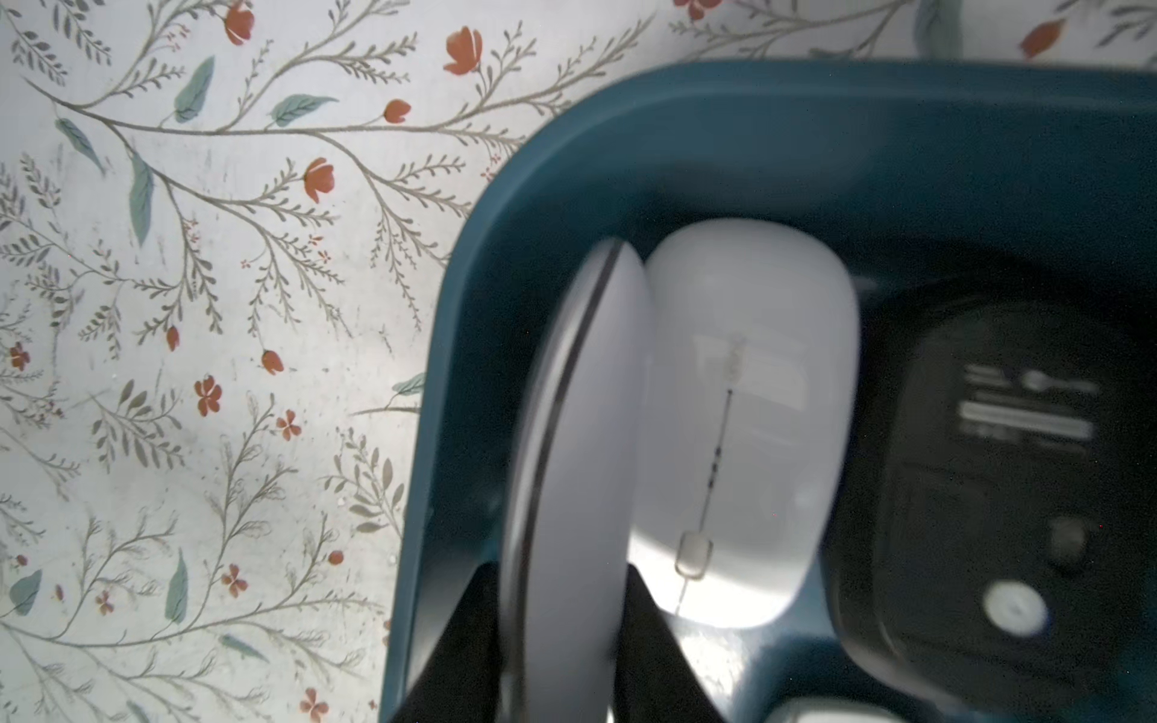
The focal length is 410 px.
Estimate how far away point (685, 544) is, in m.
0.106
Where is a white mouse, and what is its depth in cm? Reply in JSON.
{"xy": [757, 312], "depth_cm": 9.7}
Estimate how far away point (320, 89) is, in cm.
15.7
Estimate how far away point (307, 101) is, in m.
0.159
